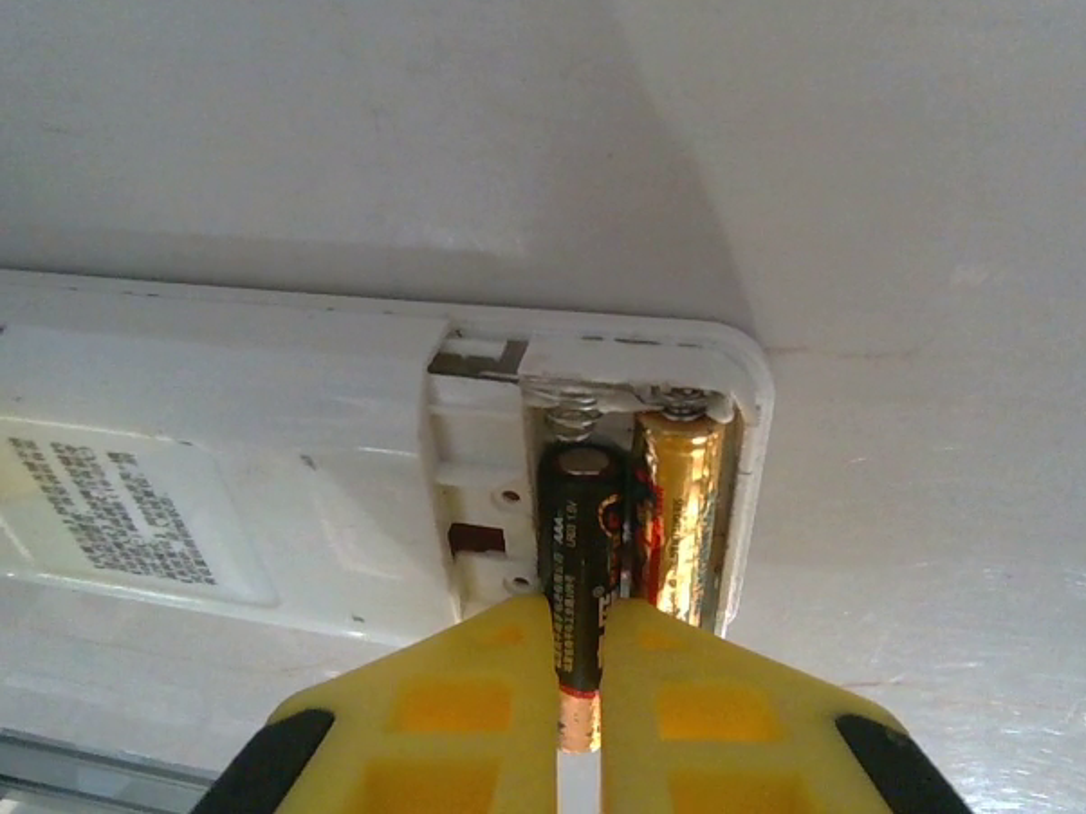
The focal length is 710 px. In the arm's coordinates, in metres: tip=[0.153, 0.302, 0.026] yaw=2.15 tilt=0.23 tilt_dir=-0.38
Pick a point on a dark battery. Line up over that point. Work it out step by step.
Dark battery: at (581, 526)
Spot straight below the gripper: (602, 554)
Offset right in the image ≈ 0.000 m
Offset up in the image ≈ 0.022 m
Image right, in the arm's axes = (cos(yaw), sin(yaw)) = (cos(2.15), sin(2.15)) = (-0.547, 0.837)
Image up, in the arm's axes = (-sin(yaw), cos(yaw)) = (-0.837, -0.547)
Move = offset right × image right + offset up × image up = 0.000 × (-0.547, 0.837) + 0.022 × (-0.837, -0.547) = (-0.018, -0.012) m
Target = tip + move = (0.153, 0.302) + (-0.018, -0.012) = (0.135, 0.290) m
Length of the move = √((-0.018)² + (-0.012)²) = 0.022 m
Lined up before the move (within 0.02 m)? 0.022 ≥ 0.02, so no
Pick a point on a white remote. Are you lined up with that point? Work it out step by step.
White remote: at (235, 471)
Spot straight below the gripper: (602, 554)
Offset right in the image ≈ -0.041 m
Offset up in the image ≈ 0.025 m
Image right, in the arm's axes = (cos(yaw), sin(yaw)) = (cos(2.15), sin(2.15)) = (-0.547, 0.837)
Image up, in the arm's axes = (-sin(yaw), cos(yaw)) = (-0.837, -0.547)
Move = offset right × image right + offset up × image up = -0.041 × (-0.547, 0.837) + 0.025 × (-0.837, -0.547) = (0.002, -0.048) m
Target = tip + move = (0.153, 0.302) + (0.002, -0.048) = (0.155, 0.254) m
Length of the move = √(0.002² + (-0.048)²) = 0.048 m
Lined up (within 0.02 m)? 0.048 ≥ 0.02, so no
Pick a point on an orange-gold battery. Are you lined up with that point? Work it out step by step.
Orange-gold battery: at (682, 508)
Spot straight below the gripper: (602, 554)
Offset right in the image ≈ 0.011 m
Offset up in the image ≈ 0.025 m
Image right, in the arm's axes = (cos(yaw), sin(yaw)) = (cos(2.15), sin(2.15)) = (-0.547, 0.837)
Image up, in the arm's axes = (-sin(yaw), cos(yaw)) = (-0.837, -0.547)
Move = offset right × image right + offset up × image up = 0.011 × (-0.547, 0.837) + 0.025 × (-0.837, -0.547) = (-0.027, -0.004) m
Target = tip + move = (0.153, 0.302) + (-0.027, -0.004) = (0.126, 0.298) m
Length of the move = √((-0.027)² + (-0.004)²) = 0.027 m
Lined up (within 0.02 m)? 0.027 ≥ 0.02, so no
